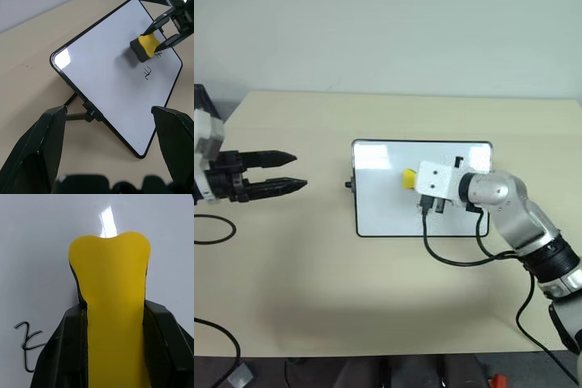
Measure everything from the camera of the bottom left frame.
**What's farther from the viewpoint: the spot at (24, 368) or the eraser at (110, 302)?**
the spot at (24, 368)

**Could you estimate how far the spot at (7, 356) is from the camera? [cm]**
approx. 12.9 cm

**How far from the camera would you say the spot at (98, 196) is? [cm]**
approx. 16.0 cm

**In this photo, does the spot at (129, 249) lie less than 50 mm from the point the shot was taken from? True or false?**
false

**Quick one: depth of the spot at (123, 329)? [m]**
approx. 0.089 m

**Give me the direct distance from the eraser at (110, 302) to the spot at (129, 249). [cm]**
approx. 2.5 cm

